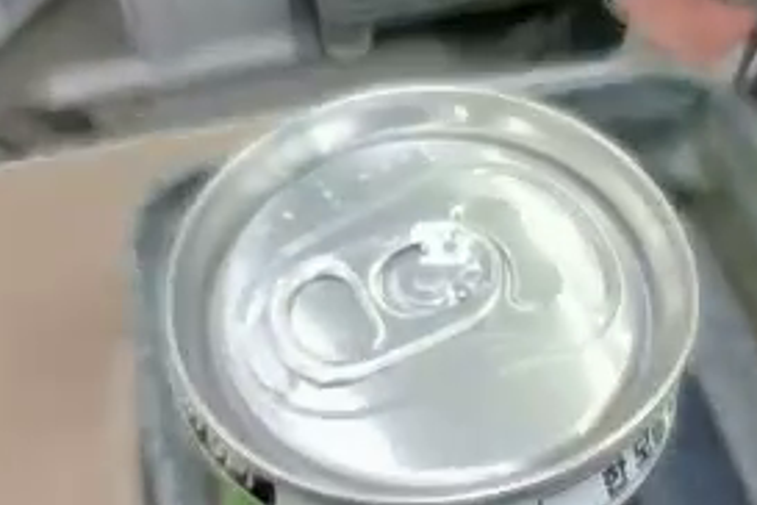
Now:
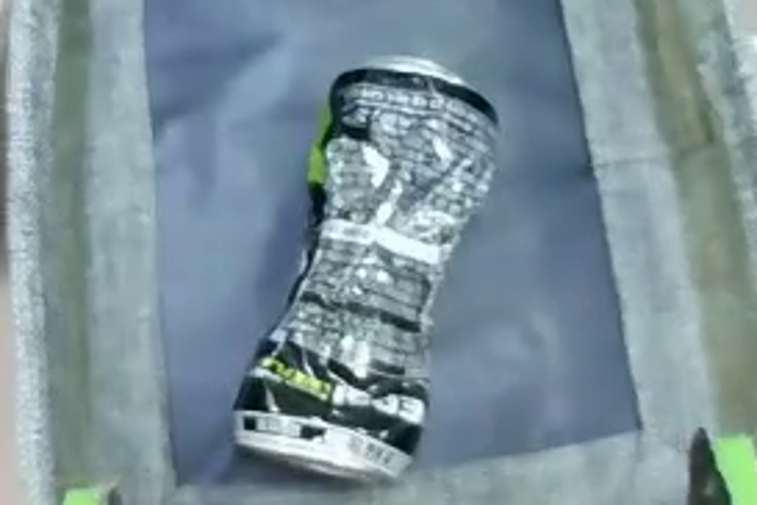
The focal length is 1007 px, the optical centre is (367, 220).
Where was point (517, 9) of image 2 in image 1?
hidden
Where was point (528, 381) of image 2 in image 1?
out of view
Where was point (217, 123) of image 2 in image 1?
out of view
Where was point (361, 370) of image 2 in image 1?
out of view
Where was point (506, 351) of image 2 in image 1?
out of view
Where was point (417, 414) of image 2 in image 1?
out of view
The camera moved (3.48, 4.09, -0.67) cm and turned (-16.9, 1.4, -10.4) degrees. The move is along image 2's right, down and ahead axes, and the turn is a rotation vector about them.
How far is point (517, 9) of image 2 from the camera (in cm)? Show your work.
Match in image 1: hidden, so can't triangulate
Estimated depth ≈ 38.1 cm
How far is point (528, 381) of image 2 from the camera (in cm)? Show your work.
Match in image 1: out of view, so can't triangulate
Estimated depth ≈ 33.7 cm
